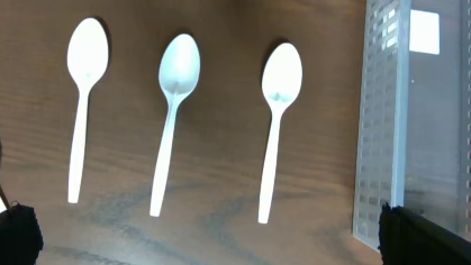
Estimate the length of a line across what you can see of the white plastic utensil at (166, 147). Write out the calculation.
Real span ~ 16.9 cm
Opposite edges: (155, 216), (185, 33)
Apparent span = sqrt((185 - 155)**2 + (216 - 33)**2) = 185 px
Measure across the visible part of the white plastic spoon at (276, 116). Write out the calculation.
Real span ~ 16.9 cm
Opposite edges: (261, 223), (287, 43)
Apparent span = sqrt((287 - 261)**2 + (223 - 43)**2) = 182 px
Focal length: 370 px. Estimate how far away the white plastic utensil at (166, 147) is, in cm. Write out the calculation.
Distance from the camera = focal length * real span / apparent span = 370 * 16.9 / 185 = 33.8 cm
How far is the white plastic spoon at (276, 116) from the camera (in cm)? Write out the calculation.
Distance from the camera = focal length * real span / apparent span = 370 * 16.9 / 182 = 34.4 cm
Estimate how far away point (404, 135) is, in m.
0.268
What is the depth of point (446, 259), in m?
0.069
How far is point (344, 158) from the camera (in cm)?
34.8
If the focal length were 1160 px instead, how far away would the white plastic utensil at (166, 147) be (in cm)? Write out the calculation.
Distance from the camera = focal length * real span / apparent span = 1160 * 16.9 / 185 = 106.0 cm
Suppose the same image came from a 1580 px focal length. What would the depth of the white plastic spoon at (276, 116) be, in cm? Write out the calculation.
Distance from the camera = focal length * real span / apparent span = 1580 * 16.9 / 182 = 146.7 cm
